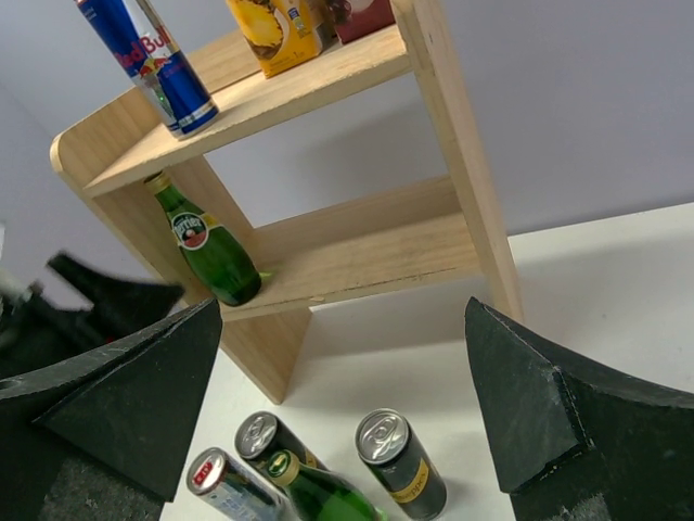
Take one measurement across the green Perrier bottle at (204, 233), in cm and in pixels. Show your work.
Physical size ≈ 5.4 cm
Edge pixels: (182, 253), (217, 222)
Size in pixels = √((217 − 182)² + (253 − 222)²) = 47 px
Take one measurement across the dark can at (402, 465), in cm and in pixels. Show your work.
Physical size ≈ 5.3 cm
Edge pixels: (378, 480), (424, 452)
Size in pixels = √((424 − 378)² + (480 − 452)²) = 54 px
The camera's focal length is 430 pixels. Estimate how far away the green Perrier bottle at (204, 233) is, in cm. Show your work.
Depth = focal length × physical size / size in pixels = 430 × 5.4 / 47 = 49.4 cm
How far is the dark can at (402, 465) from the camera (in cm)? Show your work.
Depth = focal length × physical size / size in pixels = 430 × 5.3 / 54 = 42.2 cm
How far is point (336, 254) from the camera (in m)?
0.54
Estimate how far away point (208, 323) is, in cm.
13.8
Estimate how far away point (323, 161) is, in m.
0.75
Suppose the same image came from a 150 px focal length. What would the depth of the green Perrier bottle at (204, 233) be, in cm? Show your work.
Depth = focal length × physical size / size in pixels = 150 × 5.4 / 47 = 17.2 cm
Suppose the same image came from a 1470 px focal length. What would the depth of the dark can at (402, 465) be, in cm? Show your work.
Depth = focal length × physical size / size in pixels = 1470 × 5.3 / 54 = 144.3 cm
